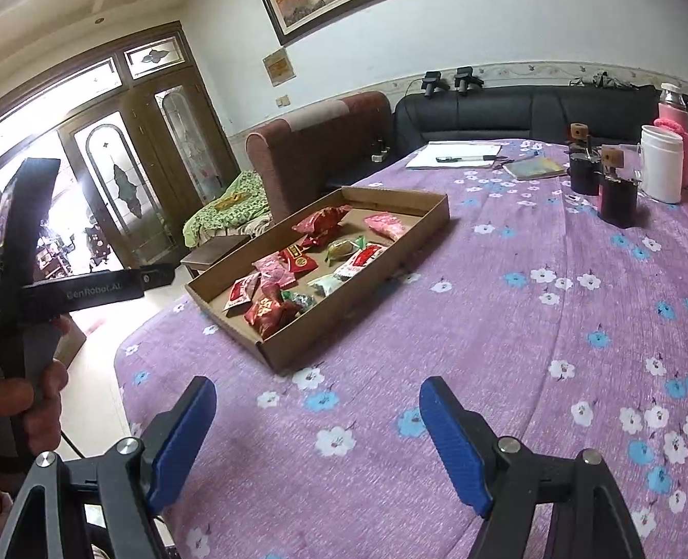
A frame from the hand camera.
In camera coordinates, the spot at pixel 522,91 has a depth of 116.2 centimeters.
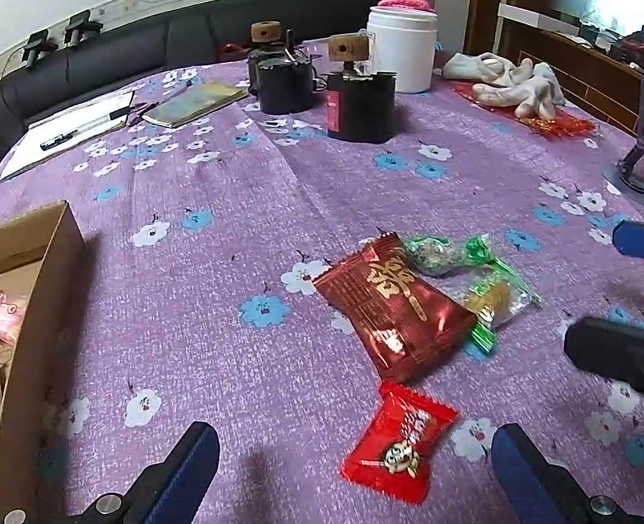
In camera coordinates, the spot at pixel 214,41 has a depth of 115.7 centimeters.
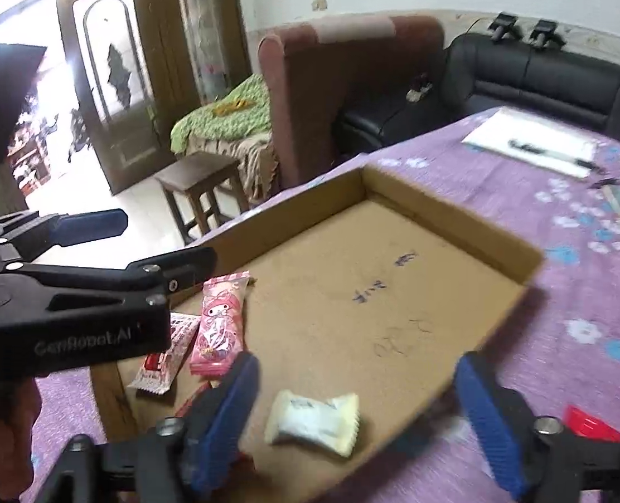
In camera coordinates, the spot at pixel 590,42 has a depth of 89.1 centimeters.
